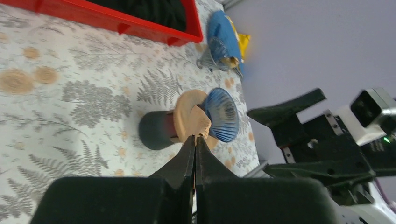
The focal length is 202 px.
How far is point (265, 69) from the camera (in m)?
0.862
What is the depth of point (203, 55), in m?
0.609
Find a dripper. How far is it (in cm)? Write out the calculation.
Pixel: (223, 114)
Edges: (213, 89), (229, 141)
Size in pixels = √((229 - 213)² + (141 - 89)²) = 54 px
Physical size ≈ 9.7 cm
Depth = focal length × physical size / size in pixels = 202 × 9.7 / 54 = 36.3 cm
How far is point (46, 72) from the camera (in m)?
0.327
